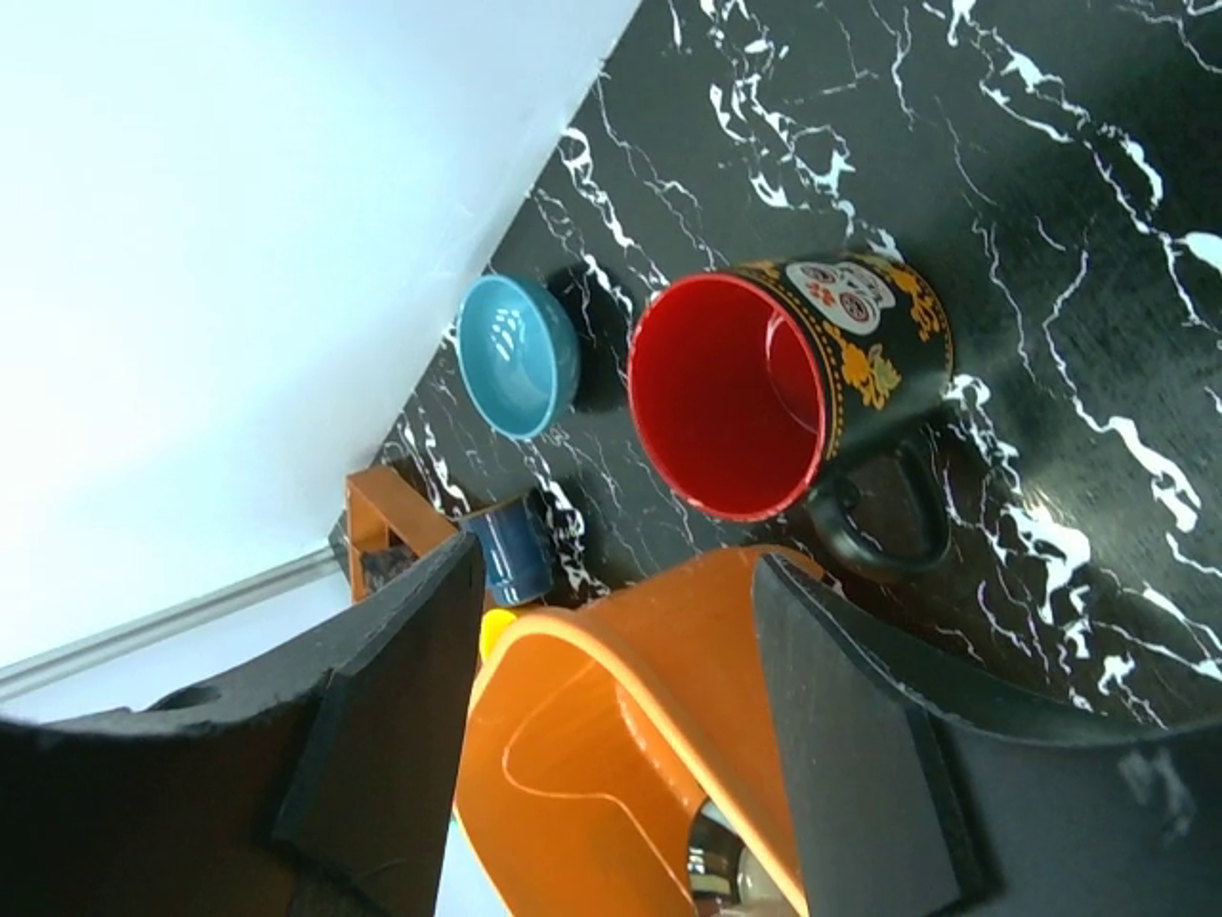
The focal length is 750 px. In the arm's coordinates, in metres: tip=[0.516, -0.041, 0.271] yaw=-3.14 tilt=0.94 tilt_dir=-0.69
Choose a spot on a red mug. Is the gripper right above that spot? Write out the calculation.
Red mug: pixel (736, 392)
Spot straight below the gripper: (1052, 372)
Gap right in the image ≈ -0.130 m
Gap up in the image ≈ -0.023 m
Image right, in the arm's axes = (cos(yaw), sin(yaw)) = (cos(-3.14), sin(-3.14)) = (-1.000, -0.002)
Image up, in the arm's axes = (-sin(yaw), cos(yaw)) = (0.002, -1.000)
Move = gap right × image right + gap up × image up = -0.130 × (-1.000, -0.002) + (-0.023) × (0.002, -1.000) = (0.130, 0.023) m
Goal = tip + move = (0.516, -0.041) + (0.130, 0.023) = (0.646, -0.018) m
Distance to move = √(0.130² + 0.023²) = 0.132 m
Lined up (within 0.02 m)? 0.132 ≥ 0.02, so no
